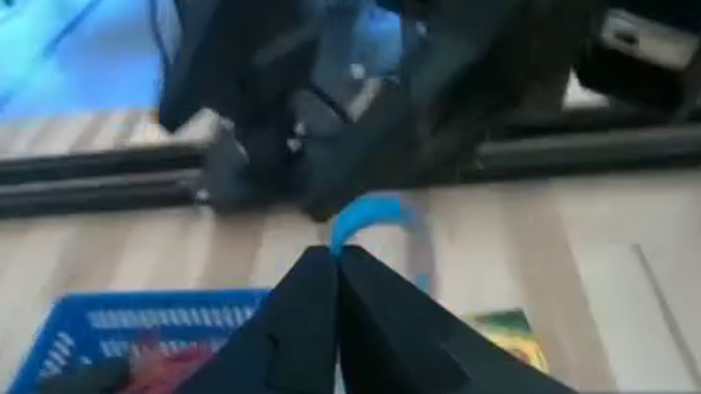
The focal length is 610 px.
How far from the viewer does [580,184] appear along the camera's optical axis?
18.90 inches

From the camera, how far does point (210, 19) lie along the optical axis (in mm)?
169

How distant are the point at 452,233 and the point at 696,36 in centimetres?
31.8

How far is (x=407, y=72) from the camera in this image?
0.489 feet

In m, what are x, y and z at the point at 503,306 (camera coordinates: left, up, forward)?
(-0.095, -0.069, 0.401)

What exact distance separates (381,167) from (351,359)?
7.3 centimetres

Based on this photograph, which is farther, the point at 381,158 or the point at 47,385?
the point at 47,385

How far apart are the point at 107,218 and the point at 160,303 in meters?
0.197

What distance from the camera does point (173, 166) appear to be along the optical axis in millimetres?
554

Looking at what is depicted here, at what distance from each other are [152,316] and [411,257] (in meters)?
0.184

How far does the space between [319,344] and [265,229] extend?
0.424 meters

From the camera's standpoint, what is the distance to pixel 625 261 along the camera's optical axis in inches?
16.46

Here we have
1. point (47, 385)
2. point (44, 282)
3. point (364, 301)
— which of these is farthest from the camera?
point (44, 282)

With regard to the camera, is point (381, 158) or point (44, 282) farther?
point (44, 282)

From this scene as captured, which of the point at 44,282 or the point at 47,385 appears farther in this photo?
the point at 44,282

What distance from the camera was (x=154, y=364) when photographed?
366 mm

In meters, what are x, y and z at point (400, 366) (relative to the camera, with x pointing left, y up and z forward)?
(-0.005, -0.019, 0.069)

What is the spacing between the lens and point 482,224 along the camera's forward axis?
461mm

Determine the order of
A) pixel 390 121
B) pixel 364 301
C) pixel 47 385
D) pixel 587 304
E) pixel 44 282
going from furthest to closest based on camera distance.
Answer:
pixel 44 282 > pixel 587 304 > pixel 47 385 > pixel 390 121 > pixel 364 301

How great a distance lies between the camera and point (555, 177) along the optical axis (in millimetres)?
491

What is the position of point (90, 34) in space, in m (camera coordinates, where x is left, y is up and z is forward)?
(1.393, 0.869, 3.083)

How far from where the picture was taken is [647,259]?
417 millimetres

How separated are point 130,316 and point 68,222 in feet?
0.666
